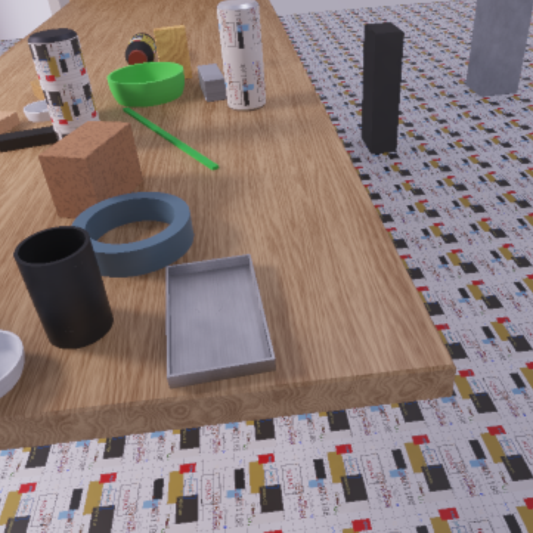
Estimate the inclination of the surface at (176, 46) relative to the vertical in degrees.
0 degrees

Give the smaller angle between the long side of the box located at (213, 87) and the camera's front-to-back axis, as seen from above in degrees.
10 degrees

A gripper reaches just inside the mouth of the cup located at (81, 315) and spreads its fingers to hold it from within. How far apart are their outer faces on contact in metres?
0.042 metres

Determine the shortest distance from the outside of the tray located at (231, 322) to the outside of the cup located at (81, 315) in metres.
0.039 metres

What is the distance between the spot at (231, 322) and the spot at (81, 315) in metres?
0.099 metres

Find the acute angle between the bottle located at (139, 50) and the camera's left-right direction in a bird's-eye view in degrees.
85 degrees

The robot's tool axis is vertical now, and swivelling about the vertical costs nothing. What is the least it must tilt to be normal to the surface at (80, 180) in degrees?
90 degrees

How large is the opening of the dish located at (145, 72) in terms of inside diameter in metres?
0.104 metres

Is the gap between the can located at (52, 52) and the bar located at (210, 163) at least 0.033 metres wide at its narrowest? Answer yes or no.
yes

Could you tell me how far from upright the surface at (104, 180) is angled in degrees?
0 degrees

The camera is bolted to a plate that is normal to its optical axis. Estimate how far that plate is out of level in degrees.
54 degrees

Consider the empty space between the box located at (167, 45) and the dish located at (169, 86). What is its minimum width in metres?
0.012 metres

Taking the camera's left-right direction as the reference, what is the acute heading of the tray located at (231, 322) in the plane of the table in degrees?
81 degrees

